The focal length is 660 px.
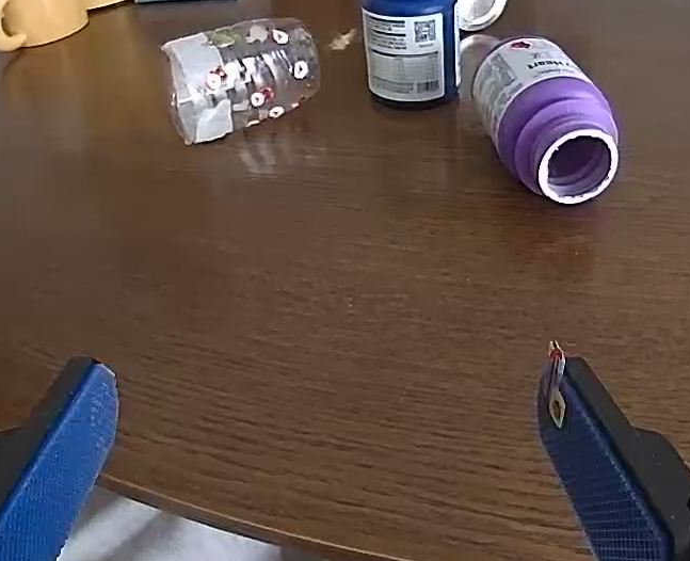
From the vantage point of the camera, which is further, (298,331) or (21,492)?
(298,331)

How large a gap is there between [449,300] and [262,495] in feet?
0.39

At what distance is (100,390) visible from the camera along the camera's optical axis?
105 mm

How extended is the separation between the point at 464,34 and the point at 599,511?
506mm

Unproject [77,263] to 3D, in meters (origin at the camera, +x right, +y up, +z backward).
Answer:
(-0.142, 0.006, -0.331)

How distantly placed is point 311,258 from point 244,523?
0.14 meters

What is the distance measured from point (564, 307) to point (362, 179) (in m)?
0.14

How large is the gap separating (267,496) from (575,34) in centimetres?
46.2

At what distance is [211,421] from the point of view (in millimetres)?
250

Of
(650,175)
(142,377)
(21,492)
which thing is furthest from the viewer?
(650,175)

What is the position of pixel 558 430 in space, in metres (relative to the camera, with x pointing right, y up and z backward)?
(0.036, -0.026, -0.105)

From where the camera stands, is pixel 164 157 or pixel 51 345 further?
pixel 164 157

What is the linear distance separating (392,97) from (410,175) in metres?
0.08

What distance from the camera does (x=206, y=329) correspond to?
0.29 meters

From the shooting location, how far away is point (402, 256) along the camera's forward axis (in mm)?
315

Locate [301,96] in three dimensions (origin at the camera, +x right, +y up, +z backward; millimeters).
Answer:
(-29, 121, -421)

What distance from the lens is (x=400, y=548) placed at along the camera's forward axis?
20.3 cm

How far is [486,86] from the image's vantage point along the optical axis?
0.34 m

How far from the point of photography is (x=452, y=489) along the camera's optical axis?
0.22 metres

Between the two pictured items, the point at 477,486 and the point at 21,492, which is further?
the point at 477,486

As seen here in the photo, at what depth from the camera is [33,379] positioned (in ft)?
0.89

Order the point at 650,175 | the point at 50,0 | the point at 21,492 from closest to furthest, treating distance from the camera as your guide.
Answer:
1. the point at 21,492
2. the point at 650,175
3. the point at 50,0

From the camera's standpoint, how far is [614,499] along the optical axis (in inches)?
3.22
